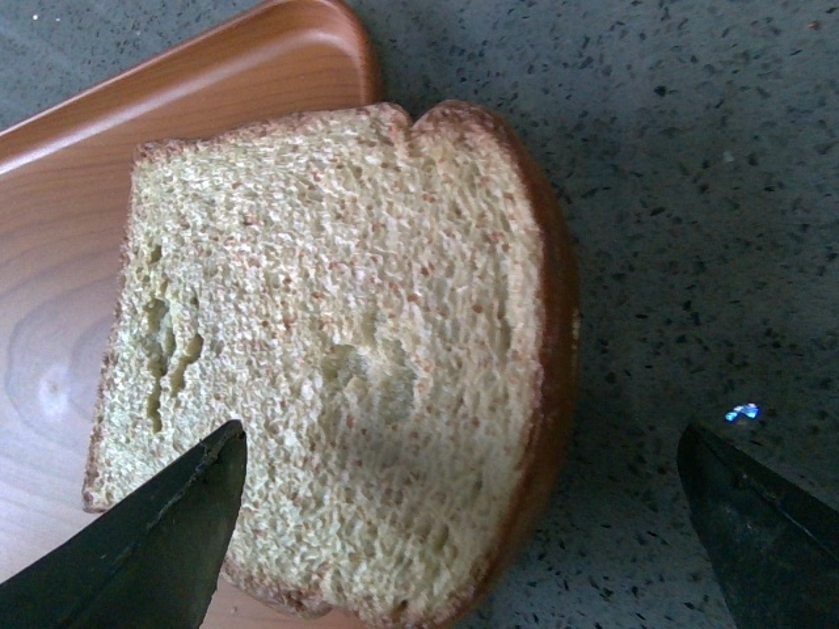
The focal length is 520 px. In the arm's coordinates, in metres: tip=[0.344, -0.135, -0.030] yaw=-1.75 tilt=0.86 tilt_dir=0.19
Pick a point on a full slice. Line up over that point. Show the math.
Full slice: at (328, 353)
Where the gripper would land: (460, 437)
Error right in the picture ≈ -0.027 m
Error up in the picture ≈ 0.018 m
Picture right, in the arm's axes = (cos(yaw), sin(yaw)) = (cos(-1.75), sin(-1.75)) = (-0.178, -0.984)
Picture up, in the arm's axes = (-sin(yaw), cos(yaw)) = (0.984, -0.178)
Move = error right · picture right + error up · picture up = -0.027 · (-0.178, -0.984) + 0.018 · (0.984, -0.178) = (0.023, 0.023) m
Target = tip + move = (0.344, -0.135) + (0.023, 0.023) = (0.367, -0.112) m
Length of the move = √(0.023² + 0.023²) = 0.033 m
Lined up already (within 0.02 m)? 0.033 ≥ 0.02, so no
